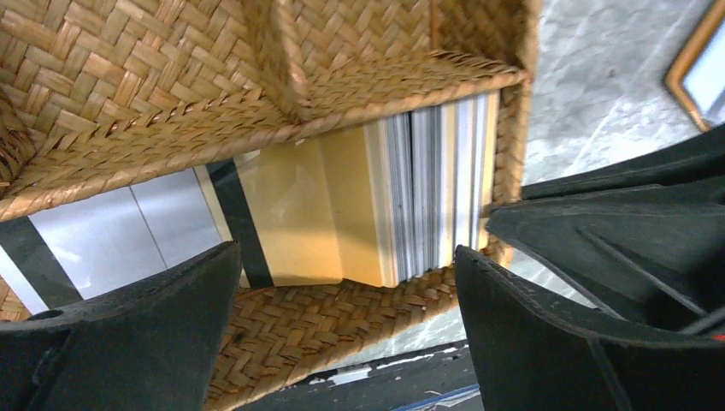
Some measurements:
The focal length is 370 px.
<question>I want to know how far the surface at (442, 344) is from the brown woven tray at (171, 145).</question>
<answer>I'd say 265 millimeters.</answer>
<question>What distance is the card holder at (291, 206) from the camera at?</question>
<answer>Maybe 166 millimeters.</answer>
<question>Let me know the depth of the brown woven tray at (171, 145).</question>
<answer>Somewhere near 107 millimeters.</answer>
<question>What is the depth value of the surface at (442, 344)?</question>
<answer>Roughly 303 millimeters from the viewpoint.</answer>
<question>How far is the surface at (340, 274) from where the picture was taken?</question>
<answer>Approximately 182 millimeters.</answer>
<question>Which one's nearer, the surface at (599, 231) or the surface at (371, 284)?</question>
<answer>I'd say the surface at (599, 231).</answer>
